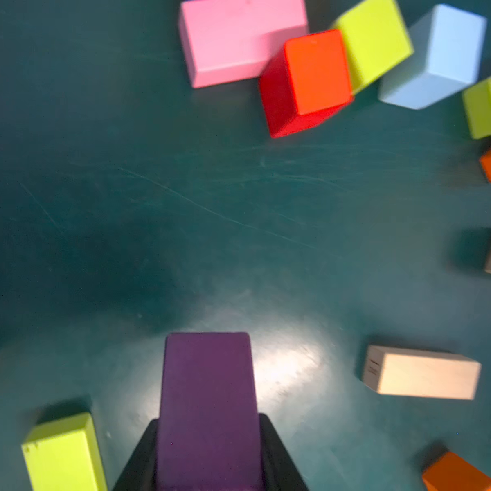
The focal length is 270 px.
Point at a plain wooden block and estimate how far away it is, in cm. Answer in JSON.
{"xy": [399, 372], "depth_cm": 16.8}
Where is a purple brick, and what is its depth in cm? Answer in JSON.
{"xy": [208, 422], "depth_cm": 7.8}
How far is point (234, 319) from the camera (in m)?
0.159
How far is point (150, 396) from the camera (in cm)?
15.5
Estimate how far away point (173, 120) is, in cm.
14.2
